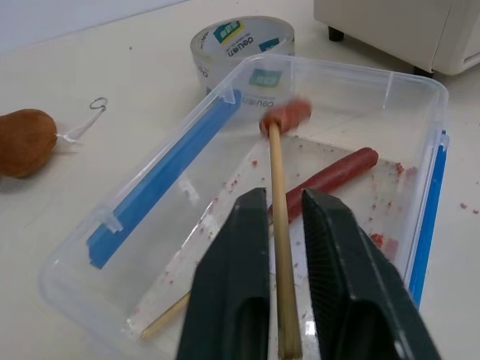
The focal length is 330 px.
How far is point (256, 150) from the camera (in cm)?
26.2
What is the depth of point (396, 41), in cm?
30.2
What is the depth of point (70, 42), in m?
0.483
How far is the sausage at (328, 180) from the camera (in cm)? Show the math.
True size ≈ 1.5 cm
Edges: (322, 170), (334, 189)
Apparent size = √((334 − 322)² + (189 − 170)²) = 22 px
Depth = focal length × true size / apparent size = 330 × 1.5 / 22 = 22.5 cm
